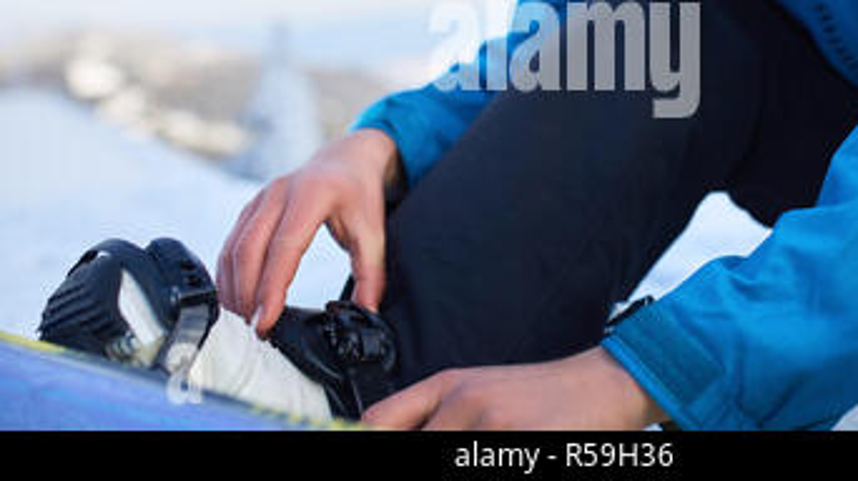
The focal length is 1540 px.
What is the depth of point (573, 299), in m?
1.447
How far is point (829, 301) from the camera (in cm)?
112.4
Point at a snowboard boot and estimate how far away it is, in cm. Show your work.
Pixel: (217, 339)
Opposite edges: (58, 289), (390, 382)
Size in the image = √((390 − 58)² + (382 − 289)²) = 345 px
True size ≈ 27.0 cm
Distance = focal length × true size ÷ size in the image = 1540 × 27.0 ÷ 345 = 120.5 cm
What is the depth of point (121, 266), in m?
1.211
